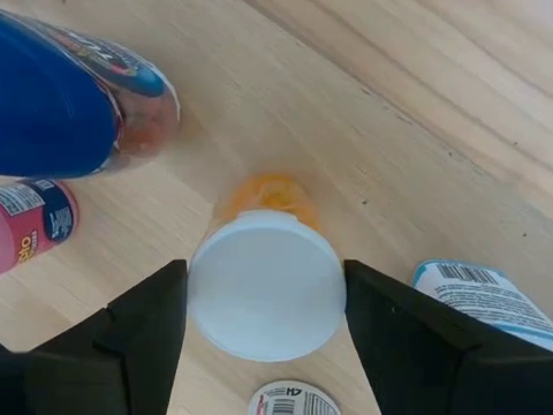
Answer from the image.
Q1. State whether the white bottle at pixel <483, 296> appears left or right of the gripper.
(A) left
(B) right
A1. (B) right

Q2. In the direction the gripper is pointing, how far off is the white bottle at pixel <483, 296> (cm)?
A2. 1.4 centimetres

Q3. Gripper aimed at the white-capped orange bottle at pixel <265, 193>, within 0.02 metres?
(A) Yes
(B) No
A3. (A) Yes

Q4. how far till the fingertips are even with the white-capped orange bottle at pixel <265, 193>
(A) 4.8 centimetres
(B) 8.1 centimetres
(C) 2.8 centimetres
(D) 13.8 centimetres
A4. (A) 4.8 centimetres

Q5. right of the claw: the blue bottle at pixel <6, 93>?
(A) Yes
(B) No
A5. (B) No

